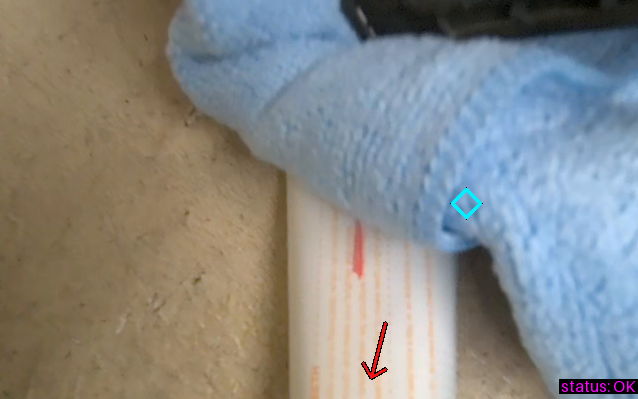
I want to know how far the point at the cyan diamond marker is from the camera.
Around 7.0cm
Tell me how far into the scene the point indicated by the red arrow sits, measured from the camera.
Around 7.8cm
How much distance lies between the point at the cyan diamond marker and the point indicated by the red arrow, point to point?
Around 3.3cm
